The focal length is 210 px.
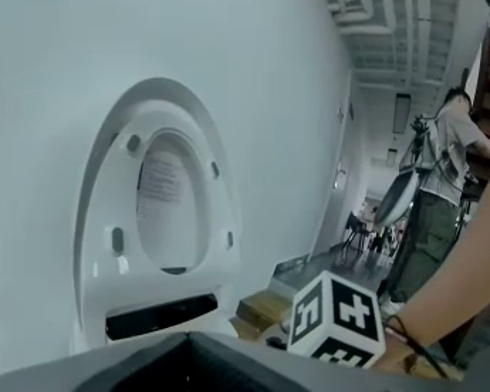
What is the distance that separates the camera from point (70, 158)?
0.36 m

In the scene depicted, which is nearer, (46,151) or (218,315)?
(46,151)

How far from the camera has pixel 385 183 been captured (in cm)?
481.9

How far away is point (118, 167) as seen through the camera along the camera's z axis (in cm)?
32.8

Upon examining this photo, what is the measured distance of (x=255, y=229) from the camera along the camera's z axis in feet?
3.69

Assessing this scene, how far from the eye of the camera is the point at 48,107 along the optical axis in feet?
1.00

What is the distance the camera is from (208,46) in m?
0.63

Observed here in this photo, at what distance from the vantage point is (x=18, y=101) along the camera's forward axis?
0.835 feet

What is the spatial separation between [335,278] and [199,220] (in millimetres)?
398

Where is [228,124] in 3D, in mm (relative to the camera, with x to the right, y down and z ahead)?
(-55, -262, 781)

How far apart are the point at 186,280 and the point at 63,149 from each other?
1.272 feet

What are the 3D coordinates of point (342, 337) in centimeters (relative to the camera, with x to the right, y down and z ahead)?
(8.5, 10.8, 14.9)

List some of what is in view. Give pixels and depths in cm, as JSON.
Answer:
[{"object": "raised lid", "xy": [162, 209], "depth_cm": 47.4}]

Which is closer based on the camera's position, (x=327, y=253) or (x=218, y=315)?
(x=218, y=315)

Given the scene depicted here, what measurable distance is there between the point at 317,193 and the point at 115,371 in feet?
6.61

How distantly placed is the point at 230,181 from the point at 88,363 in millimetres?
557

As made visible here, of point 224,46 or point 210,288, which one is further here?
point 224,46

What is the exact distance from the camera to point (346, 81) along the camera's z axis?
2.20 m
